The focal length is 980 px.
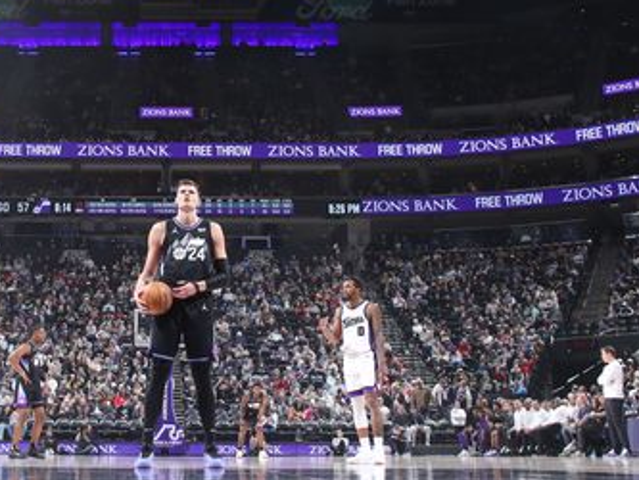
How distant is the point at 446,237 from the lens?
33.8 meters

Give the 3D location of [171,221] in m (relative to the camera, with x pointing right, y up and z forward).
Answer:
(-1.07, 0.13, 7.04)

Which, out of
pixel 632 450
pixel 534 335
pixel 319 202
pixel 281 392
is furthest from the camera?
pixel 319 202

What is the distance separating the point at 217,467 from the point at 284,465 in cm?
169

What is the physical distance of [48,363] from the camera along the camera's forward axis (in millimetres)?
21421

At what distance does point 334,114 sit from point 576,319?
36.0ft

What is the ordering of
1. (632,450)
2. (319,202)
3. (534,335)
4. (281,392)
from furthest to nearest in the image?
(319,202)
(534,335)
(281,392)
(632,450)

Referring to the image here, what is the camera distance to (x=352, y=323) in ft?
33.5

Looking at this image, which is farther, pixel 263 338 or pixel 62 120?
pixel 62 120

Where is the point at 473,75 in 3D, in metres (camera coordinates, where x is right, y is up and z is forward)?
(5.24, 5.73, 34.72)

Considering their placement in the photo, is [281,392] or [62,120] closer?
[281,392]

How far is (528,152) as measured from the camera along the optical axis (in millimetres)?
31811

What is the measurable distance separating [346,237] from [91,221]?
28.0 feet

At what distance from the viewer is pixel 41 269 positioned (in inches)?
1169

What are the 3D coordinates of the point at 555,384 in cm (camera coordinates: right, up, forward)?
(580, -356, 2641)

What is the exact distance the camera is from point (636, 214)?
31773 millimetres

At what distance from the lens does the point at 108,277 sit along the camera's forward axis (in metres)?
29.0

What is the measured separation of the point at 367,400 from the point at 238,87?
25668mm

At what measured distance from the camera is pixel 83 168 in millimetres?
32214

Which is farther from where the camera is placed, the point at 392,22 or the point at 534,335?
the point at 392,22

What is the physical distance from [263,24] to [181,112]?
4.22 metres

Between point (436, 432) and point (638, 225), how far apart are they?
12.6 meters

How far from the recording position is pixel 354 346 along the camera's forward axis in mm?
10060
